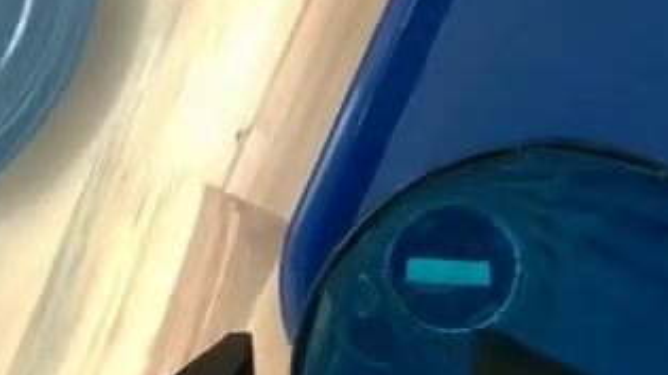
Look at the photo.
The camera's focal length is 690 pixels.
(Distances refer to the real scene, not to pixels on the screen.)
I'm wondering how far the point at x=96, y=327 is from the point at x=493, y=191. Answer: It comes to 17.8 cm.
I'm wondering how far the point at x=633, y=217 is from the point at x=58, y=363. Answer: It comes to 24.8 cm.
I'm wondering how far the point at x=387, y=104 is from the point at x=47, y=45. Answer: It comes to 14.1 cm.
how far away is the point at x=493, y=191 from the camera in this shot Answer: Approximately 27.2 cm.
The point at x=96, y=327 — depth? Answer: I'd estimate 29.3 cm.
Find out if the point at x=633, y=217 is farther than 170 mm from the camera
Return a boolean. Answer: true
